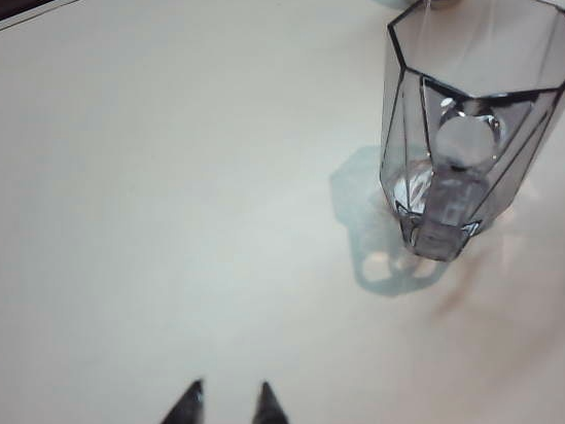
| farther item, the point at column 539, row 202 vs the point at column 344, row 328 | The point at column 539, row 202. |
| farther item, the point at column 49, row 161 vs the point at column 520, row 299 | The point at column 49, row 161. |
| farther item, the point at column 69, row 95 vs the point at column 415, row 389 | The point at column 69, row 95. |
